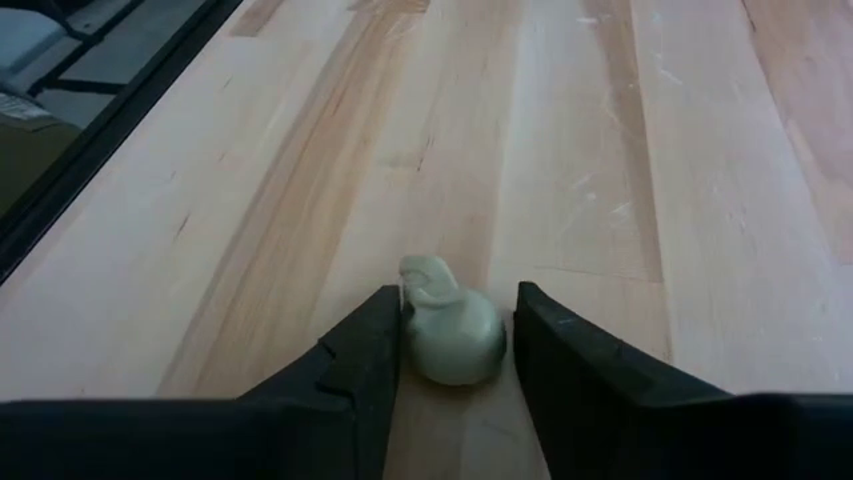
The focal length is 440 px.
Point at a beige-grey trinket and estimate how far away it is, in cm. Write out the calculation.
Pixel: (451, 331)
Endpoints: (449, 266), (459, 386)
Apparent span = sqrt((459 - 449)^2 + (386 - 266)^2) = 120 px
True span: about 2.8 cm
Depth = focal length * true span / apparent span = 440 * 2.8 / 120 = 10.3 cm
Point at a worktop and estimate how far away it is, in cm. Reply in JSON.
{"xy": [601, 147], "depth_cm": 14.3}
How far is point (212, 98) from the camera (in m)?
0.175
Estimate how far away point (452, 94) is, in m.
0.165
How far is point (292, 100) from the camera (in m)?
0.170
